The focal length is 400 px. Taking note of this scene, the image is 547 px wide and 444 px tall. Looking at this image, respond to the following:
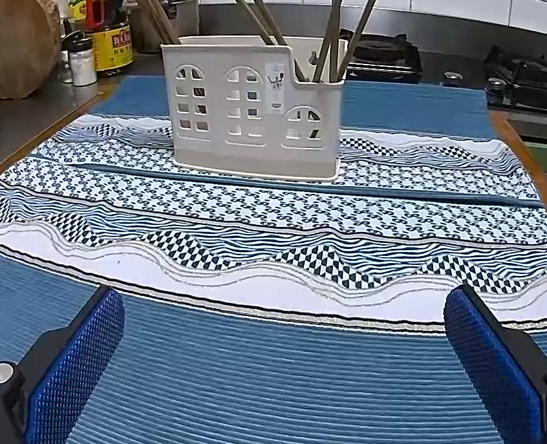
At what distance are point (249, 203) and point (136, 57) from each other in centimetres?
81.7

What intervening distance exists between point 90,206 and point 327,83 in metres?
0.281

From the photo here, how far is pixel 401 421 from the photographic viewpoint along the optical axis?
0.704 ft

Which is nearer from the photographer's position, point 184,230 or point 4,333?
point 4,333

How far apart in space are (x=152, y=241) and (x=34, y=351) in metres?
0.284

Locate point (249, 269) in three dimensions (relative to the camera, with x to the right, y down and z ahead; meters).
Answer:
(-0.019, 0.040, 0.327)

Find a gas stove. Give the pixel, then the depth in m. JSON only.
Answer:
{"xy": [529, 81], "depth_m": 0.790}

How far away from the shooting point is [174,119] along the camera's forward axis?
426 millimetres

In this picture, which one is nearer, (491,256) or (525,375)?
(525,375)

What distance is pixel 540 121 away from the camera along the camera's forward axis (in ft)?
2.139

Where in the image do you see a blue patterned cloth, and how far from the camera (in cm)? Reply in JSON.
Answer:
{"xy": [283, 385], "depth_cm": 24.1}

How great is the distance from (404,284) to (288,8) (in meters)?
1.024

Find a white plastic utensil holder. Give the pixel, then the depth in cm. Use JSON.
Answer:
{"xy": [257, 107], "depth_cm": 38.8}

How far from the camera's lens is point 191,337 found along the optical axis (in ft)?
0.895

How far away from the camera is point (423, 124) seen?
1.789 ft

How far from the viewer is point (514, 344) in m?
0.077

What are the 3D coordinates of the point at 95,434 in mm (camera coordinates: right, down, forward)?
(-111, 136, 207)

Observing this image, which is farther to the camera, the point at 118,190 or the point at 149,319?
the point at 118,190

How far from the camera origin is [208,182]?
43.4 cm

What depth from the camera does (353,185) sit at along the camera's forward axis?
0.413 metres
